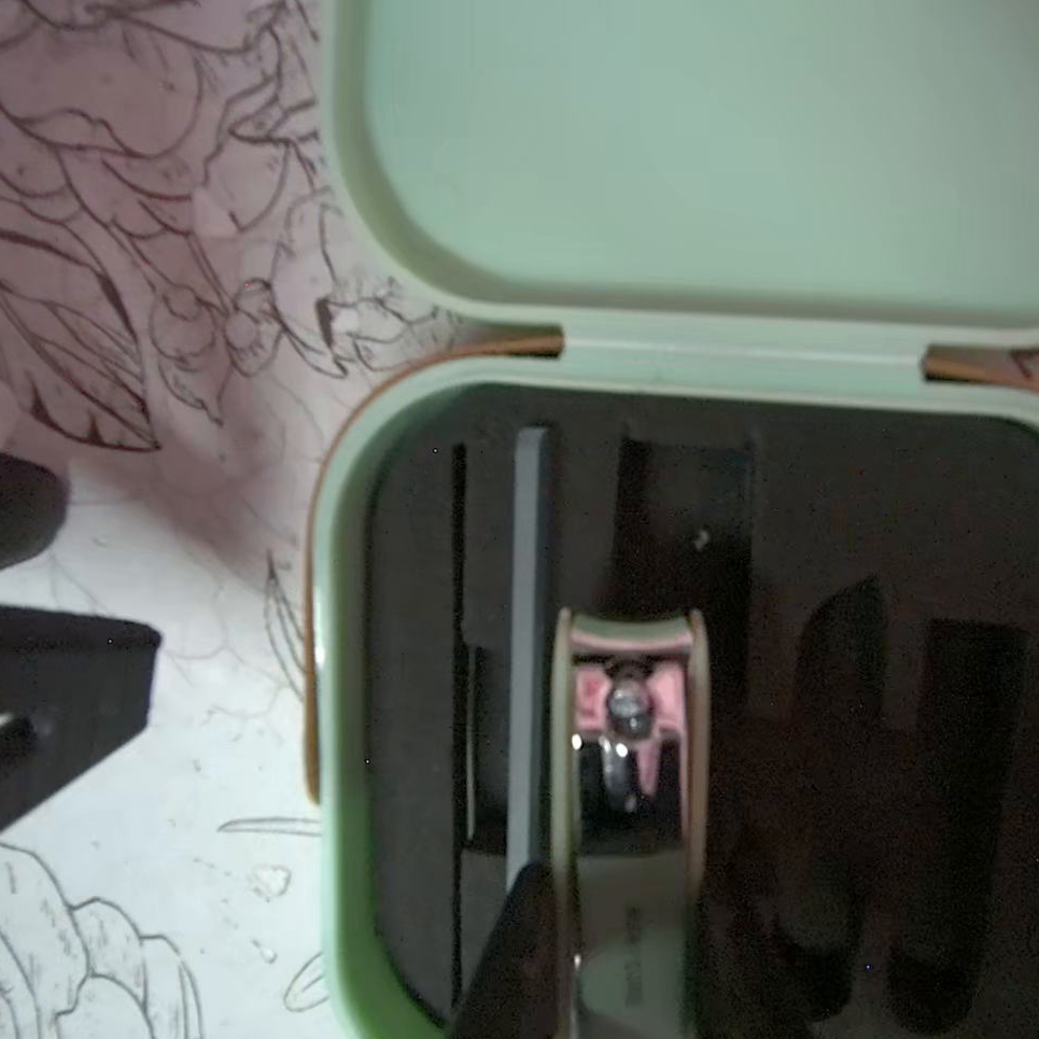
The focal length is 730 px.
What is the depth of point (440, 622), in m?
0.101
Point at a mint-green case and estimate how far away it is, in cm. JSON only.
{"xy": [781, 124], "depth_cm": 9.1}
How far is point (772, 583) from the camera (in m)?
0.095
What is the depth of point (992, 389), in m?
0.088
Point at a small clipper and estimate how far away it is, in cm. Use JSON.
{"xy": [630, 720], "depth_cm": 8.4}
